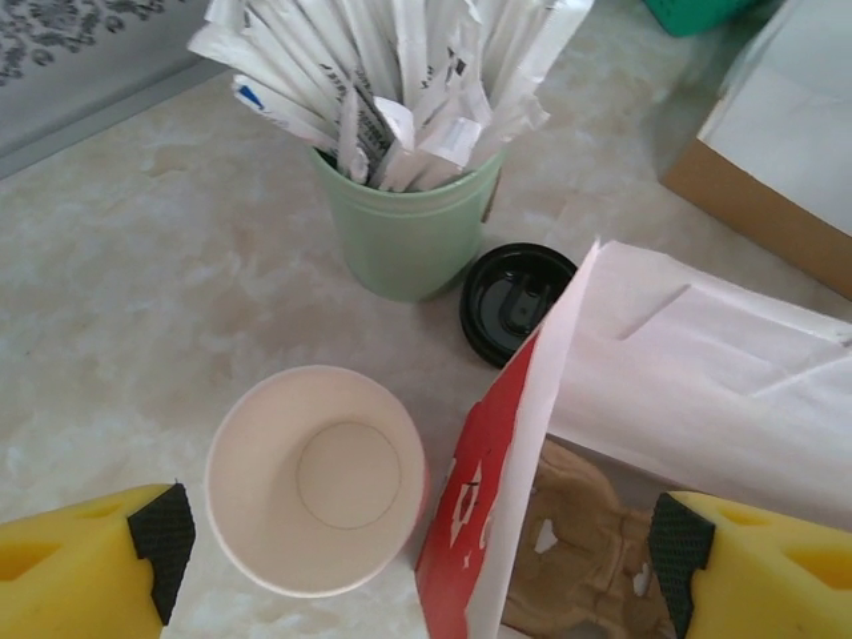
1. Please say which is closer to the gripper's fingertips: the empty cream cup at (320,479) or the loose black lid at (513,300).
empty cream cup
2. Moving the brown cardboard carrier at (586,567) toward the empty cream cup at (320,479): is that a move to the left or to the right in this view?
left
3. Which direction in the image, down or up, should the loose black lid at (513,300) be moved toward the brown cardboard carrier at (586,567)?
down
